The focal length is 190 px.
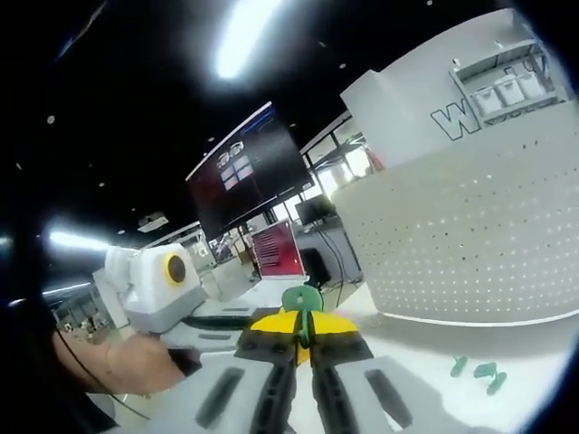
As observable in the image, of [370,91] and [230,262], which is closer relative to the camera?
[370,91]

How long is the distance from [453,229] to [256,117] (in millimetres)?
687

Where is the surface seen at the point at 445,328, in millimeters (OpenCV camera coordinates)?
(324, 239, 288)

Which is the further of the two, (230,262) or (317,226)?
(230,262)

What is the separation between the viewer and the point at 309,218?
293.7 centimetres

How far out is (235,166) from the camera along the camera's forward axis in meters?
0.698

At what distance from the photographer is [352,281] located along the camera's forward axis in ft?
8.534

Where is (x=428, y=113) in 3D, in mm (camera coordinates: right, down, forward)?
(1701, -1463, 1838)

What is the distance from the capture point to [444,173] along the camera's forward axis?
0.747ft

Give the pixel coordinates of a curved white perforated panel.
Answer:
(470,244)

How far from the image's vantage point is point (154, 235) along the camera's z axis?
4.645 metres

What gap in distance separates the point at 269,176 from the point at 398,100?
8.337 ft

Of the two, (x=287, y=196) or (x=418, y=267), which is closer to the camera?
(x=418, y=267)

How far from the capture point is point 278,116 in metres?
0.592

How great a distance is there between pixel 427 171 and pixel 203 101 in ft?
8.037

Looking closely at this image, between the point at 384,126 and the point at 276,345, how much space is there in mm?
2945

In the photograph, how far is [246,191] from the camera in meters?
0.705

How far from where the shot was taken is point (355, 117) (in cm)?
260.5
